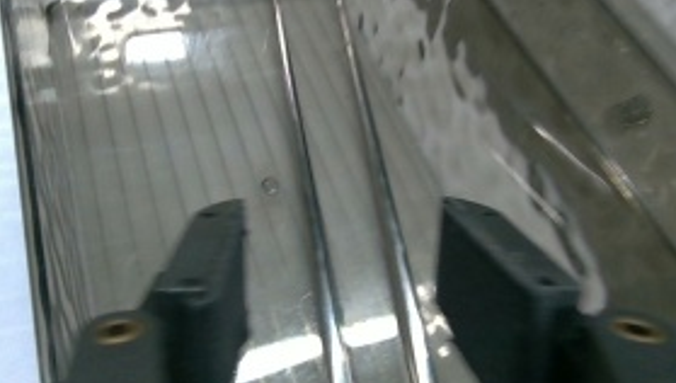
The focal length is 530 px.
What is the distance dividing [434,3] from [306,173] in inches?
3.32

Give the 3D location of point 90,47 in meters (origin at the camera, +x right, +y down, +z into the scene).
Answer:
(-0.112, -0.065, 0.231)

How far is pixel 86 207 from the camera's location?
189 millimetres

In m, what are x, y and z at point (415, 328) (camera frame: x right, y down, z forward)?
(0.028, 0.050, 0.193)

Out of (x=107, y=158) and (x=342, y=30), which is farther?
(x=342, y=30)

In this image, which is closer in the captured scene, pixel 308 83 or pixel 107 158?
pixel 107 158

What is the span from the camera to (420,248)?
0.212m

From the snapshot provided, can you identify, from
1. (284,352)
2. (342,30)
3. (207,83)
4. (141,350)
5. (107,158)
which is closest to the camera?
(141,350)

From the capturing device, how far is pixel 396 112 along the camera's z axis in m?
0.248

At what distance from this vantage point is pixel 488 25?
0.188 m

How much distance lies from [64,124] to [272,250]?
0.329 ft

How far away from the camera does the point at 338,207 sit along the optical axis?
0.701 feet

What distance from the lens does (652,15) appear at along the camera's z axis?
1.113 ft

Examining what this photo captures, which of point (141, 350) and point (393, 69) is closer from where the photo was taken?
point (141, 350)

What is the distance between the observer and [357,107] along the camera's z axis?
0.246 metres

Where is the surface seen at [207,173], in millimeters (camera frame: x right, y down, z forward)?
(-53, -7, 209)

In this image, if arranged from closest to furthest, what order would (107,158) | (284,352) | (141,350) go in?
(141,350) < (284,352) < (107,158)

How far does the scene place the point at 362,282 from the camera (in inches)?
7.78

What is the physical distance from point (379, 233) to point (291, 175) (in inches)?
1.69

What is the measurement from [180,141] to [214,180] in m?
0.024

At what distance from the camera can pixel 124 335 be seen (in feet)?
0.215

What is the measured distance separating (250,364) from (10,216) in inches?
4.02

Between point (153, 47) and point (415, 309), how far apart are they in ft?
0.540
